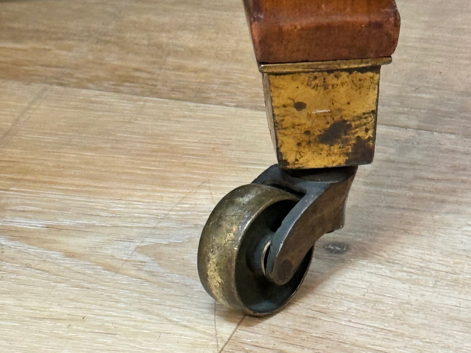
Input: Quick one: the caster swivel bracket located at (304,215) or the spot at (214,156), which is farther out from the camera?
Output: The spot at (214,156)
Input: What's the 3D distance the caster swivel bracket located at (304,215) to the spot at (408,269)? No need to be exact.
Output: 4 centimeters
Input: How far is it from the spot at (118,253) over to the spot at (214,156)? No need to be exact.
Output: 5 centimeters
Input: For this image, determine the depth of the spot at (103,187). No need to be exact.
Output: 41 centimeters
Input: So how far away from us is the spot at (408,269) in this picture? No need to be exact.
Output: 38 centimeters
